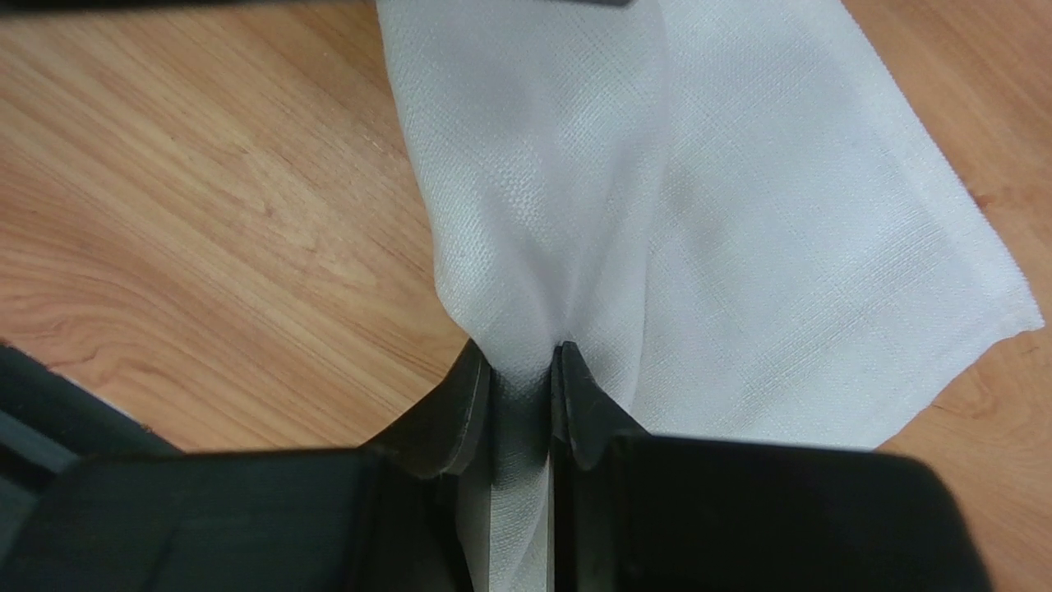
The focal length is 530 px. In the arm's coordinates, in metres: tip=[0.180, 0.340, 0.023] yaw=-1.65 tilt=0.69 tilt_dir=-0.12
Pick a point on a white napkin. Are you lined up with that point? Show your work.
White napkin: at (707, 216)
Spot straight below the gripper: (516, 345)
Offset right in the image: about 0.053 m
Offset up in the image: about 0.038 m
Image right, in the arm's axes = (cos(yaw), sin(yaw)) = (cos(-1.65), sin(-1.65)) = (-0.079, -0.997)
Image up, in the arm's axes = (-sin(yaw), cos(yaw)) = (0.997, -0.079)
Move = offset right * image right + offset up * image up = 0.053 * (-0.079, -0.997) + 0.038 * (0.997, -0.079) = (0.034, -0.056) m
Target = tip + move = (0.180, 0.340) + (0.034, -0.056) = (0.214, 0.284) m
Distance to move = sqrt(0.034^2 + (-0.056)^2) = 0.066 m
Lined up (within 0.02 m)? 0.066 >= 0.02, so no
